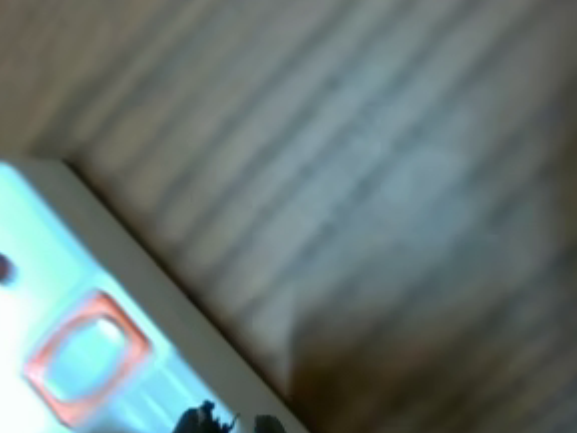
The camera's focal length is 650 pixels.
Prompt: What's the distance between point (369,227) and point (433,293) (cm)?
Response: 1.6 centimeters.

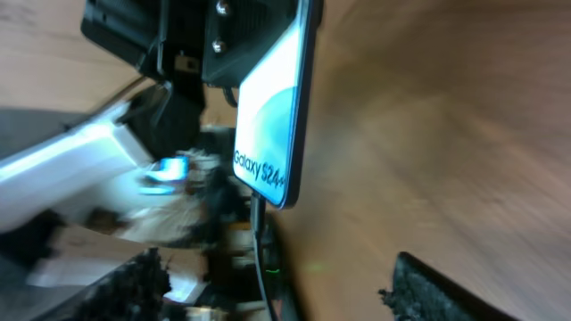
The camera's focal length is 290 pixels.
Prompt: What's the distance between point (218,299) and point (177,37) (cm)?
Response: 38.7 centimeters.

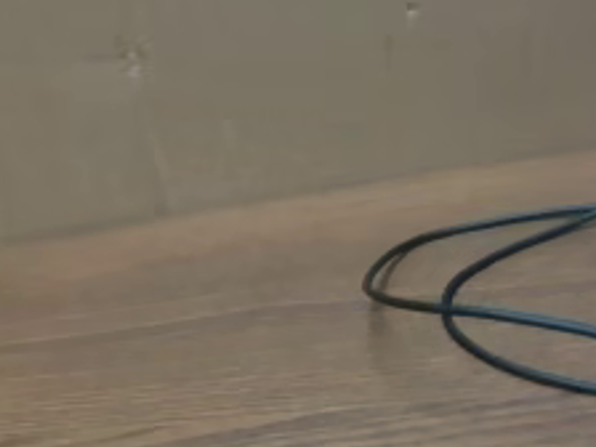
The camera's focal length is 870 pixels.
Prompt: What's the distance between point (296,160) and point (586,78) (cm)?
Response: 19.3 centimeters.

